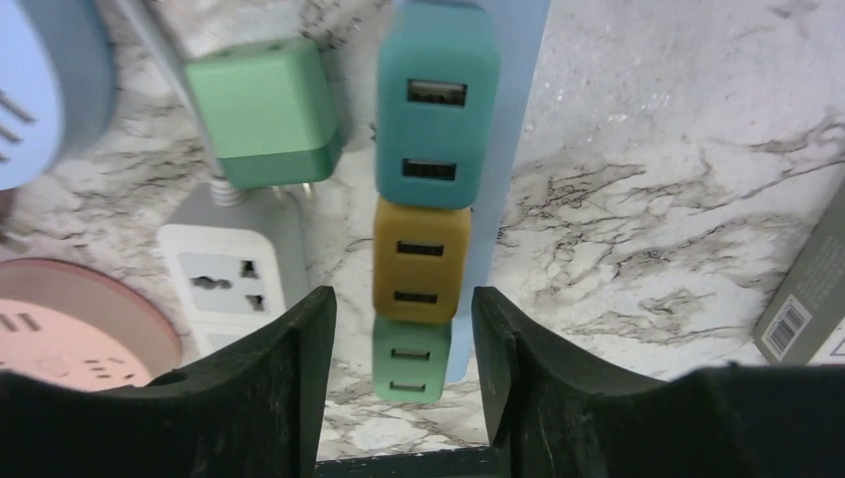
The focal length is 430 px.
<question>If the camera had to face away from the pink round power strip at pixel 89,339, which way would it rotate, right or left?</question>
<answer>right</answer>
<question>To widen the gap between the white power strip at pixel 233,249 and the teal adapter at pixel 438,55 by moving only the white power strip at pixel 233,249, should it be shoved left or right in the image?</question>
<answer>left</answer>
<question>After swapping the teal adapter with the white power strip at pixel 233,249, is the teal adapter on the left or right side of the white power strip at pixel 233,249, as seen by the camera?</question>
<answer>left</answer>
